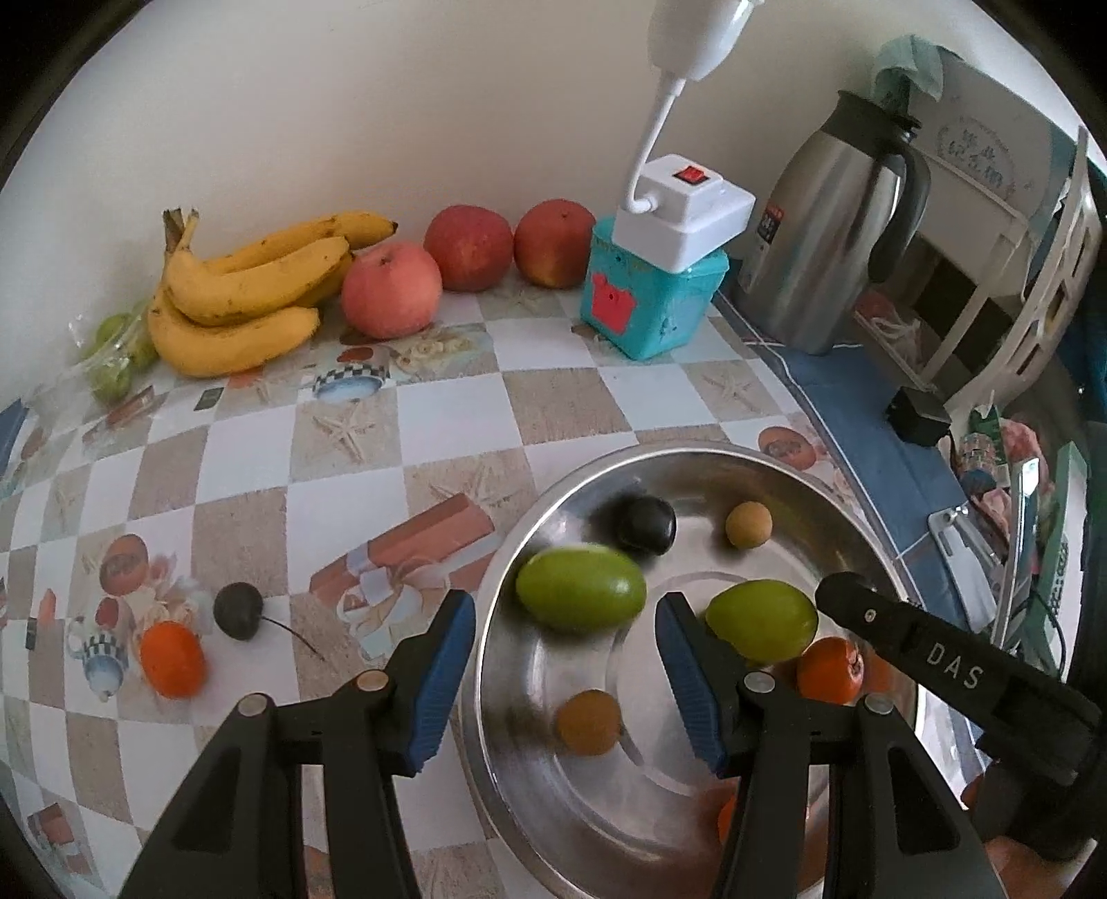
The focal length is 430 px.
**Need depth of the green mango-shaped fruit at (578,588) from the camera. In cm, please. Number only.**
15.4

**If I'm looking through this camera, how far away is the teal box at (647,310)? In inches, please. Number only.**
10.1

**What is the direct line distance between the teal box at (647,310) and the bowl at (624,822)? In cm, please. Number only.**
28.3

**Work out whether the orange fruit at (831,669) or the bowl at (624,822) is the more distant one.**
orange fruit

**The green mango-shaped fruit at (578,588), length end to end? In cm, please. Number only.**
5.1

